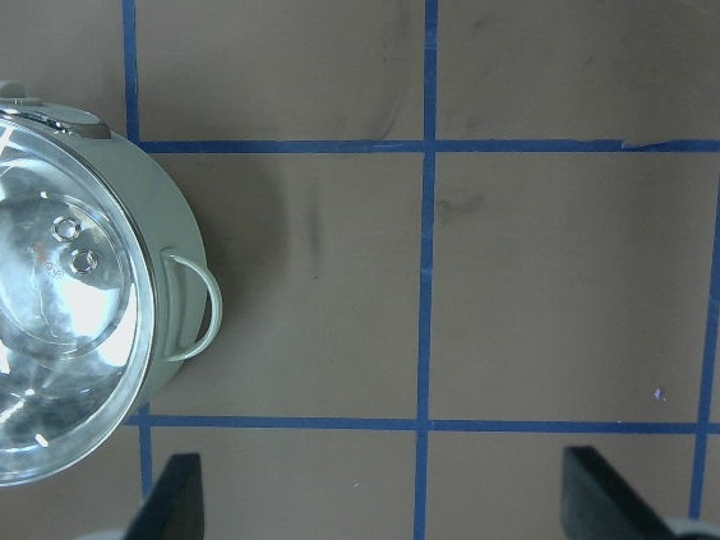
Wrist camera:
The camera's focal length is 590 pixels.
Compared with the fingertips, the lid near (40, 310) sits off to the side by 9.3 inches left.
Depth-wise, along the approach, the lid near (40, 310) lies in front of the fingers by 11.4 inches.
